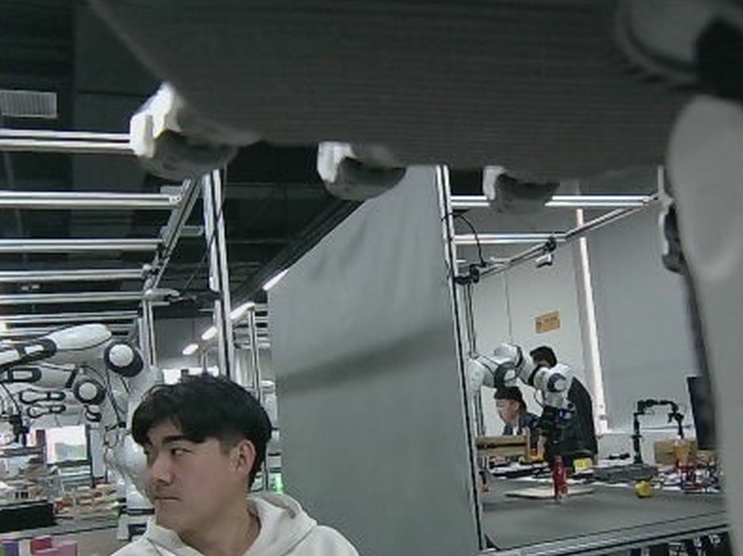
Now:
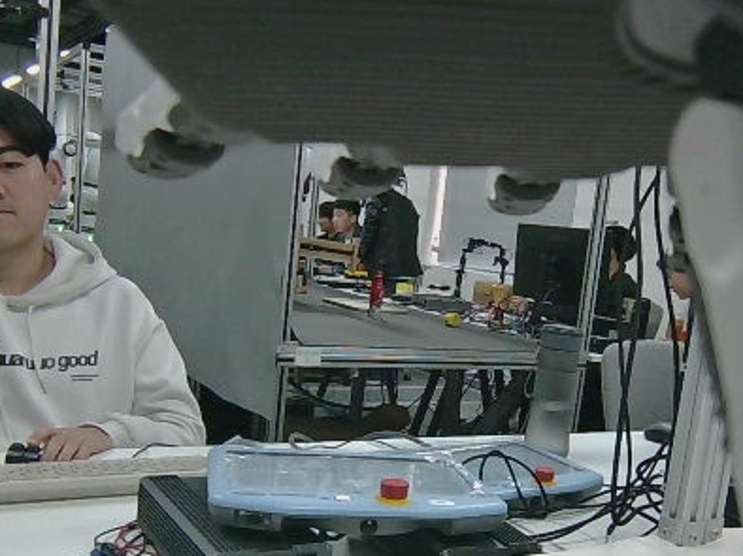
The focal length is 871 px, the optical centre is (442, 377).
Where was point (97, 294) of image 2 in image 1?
[303, 548]
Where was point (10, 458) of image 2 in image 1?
out of view
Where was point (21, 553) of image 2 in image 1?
out of view
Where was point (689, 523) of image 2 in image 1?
out of view
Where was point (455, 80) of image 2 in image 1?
on the gripper
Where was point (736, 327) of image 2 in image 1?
on the gripper
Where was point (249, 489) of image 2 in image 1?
out of view
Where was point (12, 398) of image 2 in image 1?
out of view
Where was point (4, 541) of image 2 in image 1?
out of view
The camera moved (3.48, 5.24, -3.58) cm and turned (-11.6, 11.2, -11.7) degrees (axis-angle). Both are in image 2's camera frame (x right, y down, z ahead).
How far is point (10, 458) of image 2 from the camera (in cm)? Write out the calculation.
Same point in image 1: out of view, so can't triangulate
Depth by eye ≈ 112.3 cm
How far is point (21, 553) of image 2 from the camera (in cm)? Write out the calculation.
Same point in image 1: out of view, so can't triangulate
Depth by eye ≈ 86.7 cm
